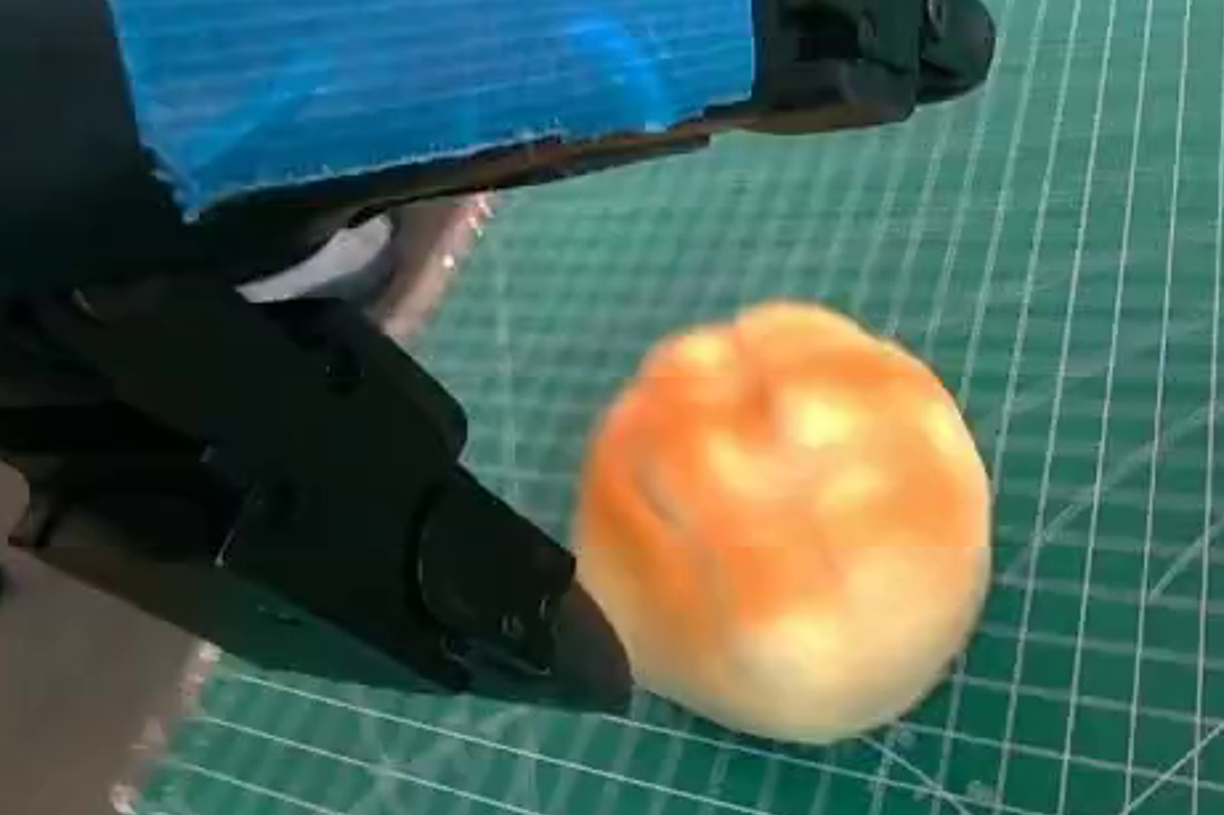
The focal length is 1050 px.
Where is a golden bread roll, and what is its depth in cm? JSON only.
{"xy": [784, 529], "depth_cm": 16.0}
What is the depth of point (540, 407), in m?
0.25
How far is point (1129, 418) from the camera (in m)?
0.20
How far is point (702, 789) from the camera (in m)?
0.18
